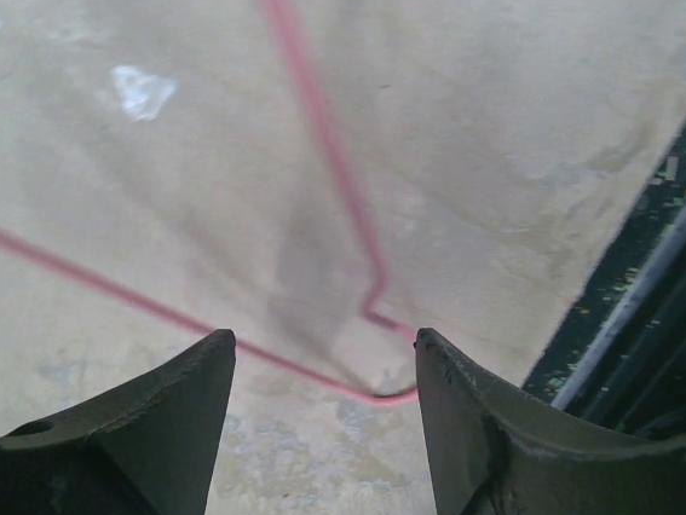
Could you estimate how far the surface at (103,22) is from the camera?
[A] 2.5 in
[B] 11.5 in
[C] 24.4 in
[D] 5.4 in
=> [D] 5.4 in
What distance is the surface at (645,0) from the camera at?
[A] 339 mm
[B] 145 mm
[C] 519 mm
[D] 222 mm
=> [B] 145 mm
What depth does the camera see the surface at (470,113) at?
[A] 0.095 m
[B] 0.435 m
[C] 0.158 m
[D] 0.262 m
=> [C] 0.158 m
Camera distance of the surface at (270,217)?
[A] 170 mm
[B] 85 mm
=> [A] 170 mm
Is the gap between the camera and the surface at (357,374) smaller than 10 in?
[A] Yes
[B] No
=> [A] Yes
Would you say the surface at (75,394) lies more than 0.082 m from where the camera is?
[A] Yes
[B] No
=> [A] Yes
